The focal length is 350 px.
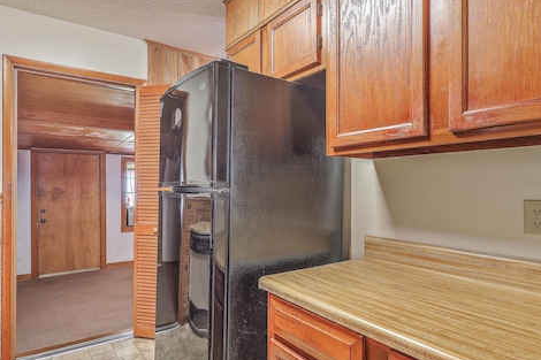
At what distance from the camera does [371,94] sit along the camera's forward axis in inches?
49.5

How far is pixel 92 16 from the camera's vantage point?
2.50 meters

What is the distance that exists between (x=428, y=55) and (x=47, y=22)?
2624mm

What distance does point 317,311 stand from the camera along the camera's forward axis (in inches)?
41.2

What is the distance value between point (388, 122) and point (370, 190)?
522mm

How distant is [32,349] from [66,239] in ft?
10.4

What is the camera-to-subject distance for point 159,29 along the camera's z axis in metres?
2.69

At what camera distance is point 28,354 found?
2.48m

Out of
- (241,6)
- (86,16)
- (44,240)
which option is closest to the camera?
(241,6)

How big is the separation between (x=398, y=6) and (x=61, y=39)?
95.8 inches

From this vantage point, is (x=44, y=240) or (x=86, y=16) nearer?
(x=86, y=16)

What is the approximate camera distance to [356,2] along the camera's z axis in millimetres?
1319

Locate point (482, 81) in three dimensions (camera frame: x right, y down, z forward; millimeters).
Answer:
(591, -274, 964)

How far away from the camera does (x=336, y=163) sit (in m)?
1.71

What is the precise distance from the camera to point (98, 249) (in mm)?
5641

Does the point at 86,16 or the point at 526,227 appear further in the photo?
the point at 86,16

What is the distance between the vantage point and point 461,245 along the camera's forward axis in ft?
4.31

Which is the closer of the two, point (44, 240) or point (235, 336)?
point (235, 336)

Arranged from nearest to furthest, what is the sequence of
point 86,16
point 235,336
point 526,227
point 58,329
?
point 526,227, point 235,336, point 86,16, point 58,329

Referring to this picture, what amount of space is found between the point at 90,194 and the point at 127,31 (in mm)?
3777

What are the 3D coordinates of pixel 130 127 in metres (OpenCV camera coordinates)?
(-1.65, -0.62, 4.15)

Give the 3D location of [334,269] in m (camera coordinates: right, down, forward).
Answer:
(0.27, 0.38, 1.44)

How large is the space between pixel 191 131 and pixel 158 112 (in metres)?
1.41
